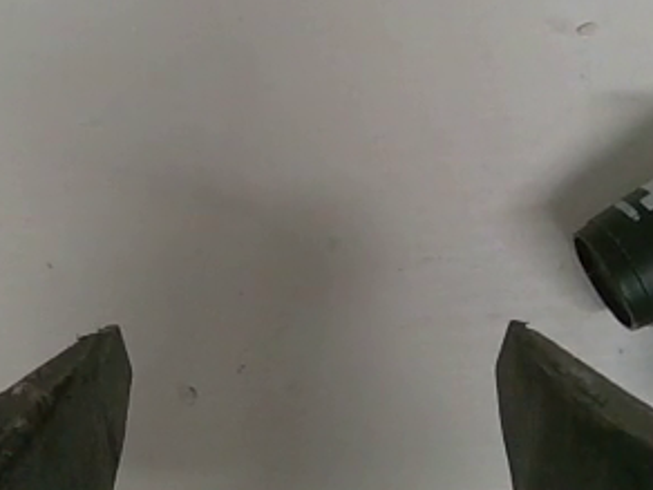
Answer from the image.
Measure the straight-line distance from the surface at (x=224, y=200) to the surface at (x=57, y=10). (Unit: m) Just the number. 0.063
What's the depth of the surface at (x=164, y=296) in this frame, in m? Just the number. 0.194
how far is it the surface at (x=488, y=242) to the surface at (x=528, y=30)
(Unit: m) Just the number. 0.053
What is the direct line distance between the surface at (x=23, y=88) and the surface at (x=546, y=39), in m? Just the number. 0.124
Give me the depth of the surface at (x=546, y=39). (Unit: m) Just the number. 0.210
